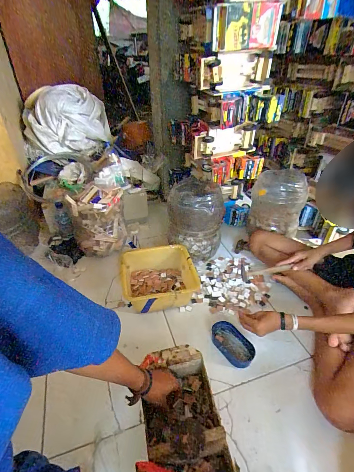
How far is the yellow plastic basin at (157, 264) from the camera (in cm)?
102.3
